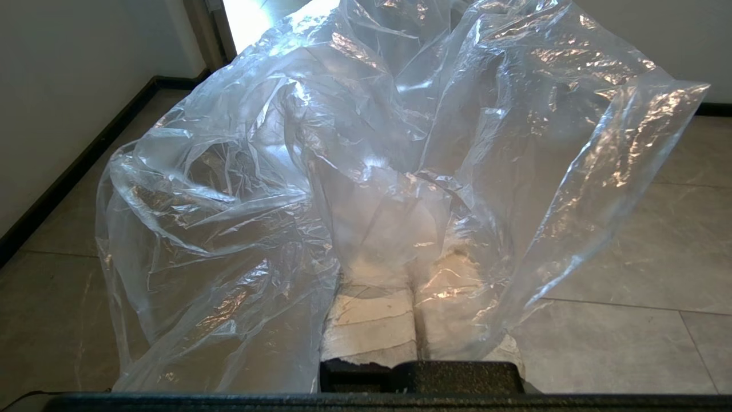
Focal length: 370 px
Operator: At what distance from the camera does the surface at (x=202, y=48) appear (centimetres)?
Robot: 136.0 cm.
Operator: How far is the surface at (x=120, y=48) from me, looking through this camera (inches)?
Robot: 47.1 in.
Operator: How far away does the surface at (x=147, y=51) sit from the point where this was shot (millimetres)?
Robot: 1311 mm.
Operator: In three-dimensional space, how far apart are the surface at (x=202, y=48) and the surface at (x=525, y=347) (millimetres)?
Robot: 1412 mm.
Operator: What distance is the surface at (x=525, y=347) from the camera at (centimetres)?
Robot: 72.4 cm.
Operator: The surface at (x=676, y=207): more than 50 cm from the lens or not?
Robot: Yes.
